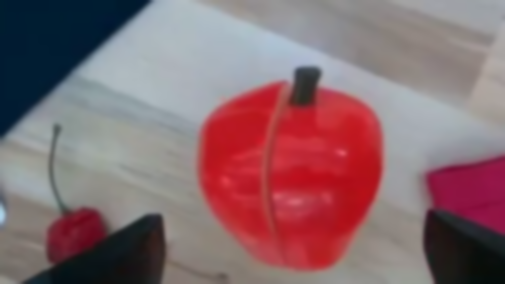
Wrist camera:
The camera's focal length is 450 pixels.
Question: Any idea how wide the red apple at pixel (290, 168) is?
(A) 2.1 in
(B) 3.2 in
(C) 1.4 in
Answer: (A) 2.1 in

